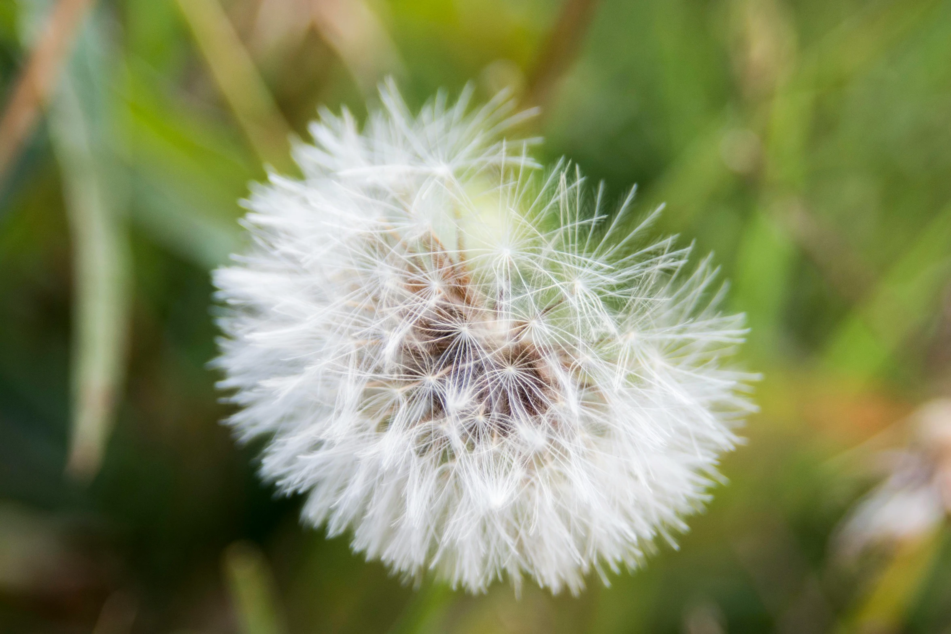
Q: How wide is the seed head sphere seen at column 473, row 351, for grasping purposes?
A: approx. 0.041 m
